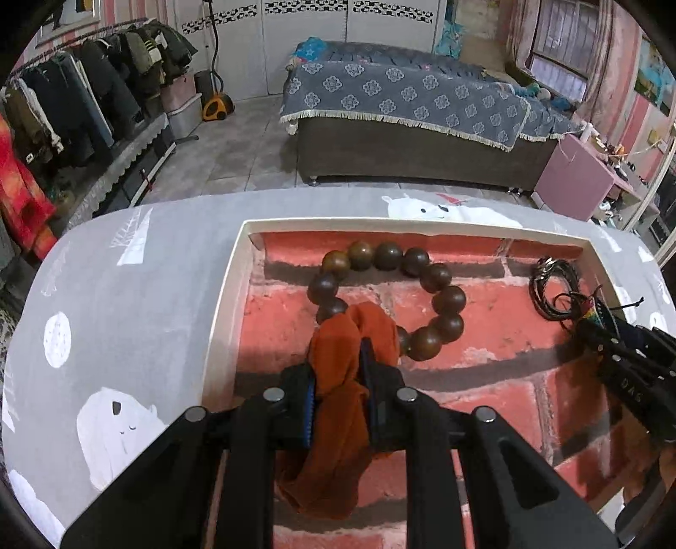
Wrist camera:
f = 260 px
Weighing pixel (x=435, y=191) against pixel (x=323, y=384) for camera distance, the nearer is pixel (x=323, y=384).
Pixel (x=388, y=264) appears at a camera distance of 18cm.
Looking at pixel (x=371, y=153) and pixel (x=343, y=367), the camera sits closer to pixel (x=343, y=367).
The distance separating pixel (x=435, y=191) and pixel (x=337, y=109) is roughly 77cm.
